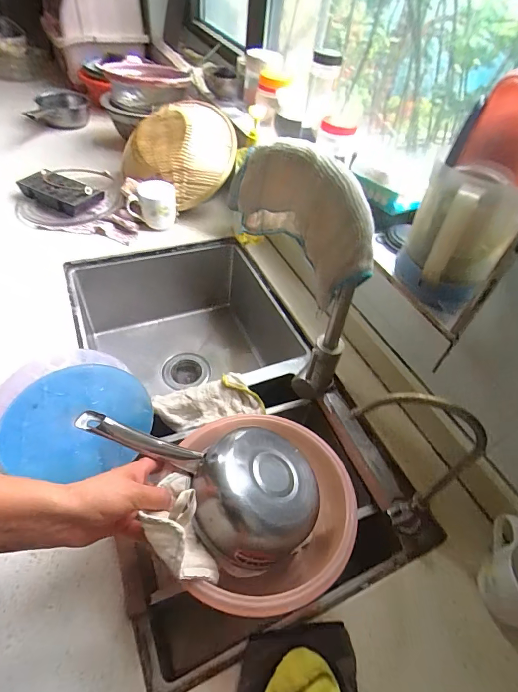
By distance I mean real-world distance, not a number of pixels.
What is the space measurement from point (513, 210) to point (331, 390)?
1.145ft

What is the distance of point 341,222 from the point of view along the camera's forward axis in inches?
16.91

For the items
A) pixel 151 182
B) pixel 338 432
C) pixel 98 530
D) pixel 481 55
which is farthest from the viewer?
pixel 481 55

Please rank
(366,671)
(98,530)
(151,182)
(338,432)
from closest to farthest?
(98,530), (366,671), (338,432), (151,182)

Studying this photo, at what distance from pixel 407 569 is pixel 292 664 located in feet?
0.58

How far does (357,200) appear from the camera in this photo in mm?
412

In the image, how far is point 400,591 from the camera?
0.45m

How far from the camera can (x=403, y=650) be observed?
1.359ft

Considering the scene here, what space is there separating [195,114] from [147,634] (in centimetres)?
96.4

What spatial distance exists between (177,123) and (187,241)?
0.813ft

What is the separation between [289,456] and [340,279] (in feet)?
0.75

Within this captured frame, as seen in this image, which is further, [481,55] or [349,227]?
[481,55]

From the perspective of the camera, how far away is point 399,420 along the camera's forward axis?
1.936ft

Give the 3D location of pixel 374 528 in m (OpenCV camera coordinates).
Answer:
(0.154, 0.244, 0.507)

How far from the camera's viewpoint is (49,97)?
3.703ft

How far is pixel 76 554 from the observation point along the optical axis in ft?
1.40

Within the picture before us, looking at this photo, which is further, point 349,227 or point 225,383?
point 225,383

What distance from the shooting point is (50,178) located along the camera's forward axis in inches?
33.02

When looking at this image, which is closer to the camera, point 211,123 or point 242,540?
point 242,540

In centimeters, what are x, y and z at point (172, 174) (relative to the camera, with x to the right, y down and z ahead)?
(-19.3, -38.0, 84.2)

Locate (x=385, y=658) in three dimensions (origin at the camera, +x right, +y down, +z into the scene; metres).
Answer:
(0.136, 0.338, 0.410)

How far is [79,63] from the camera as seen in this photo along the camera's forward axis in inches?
47.51

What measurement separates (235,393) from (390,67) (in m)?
2.34
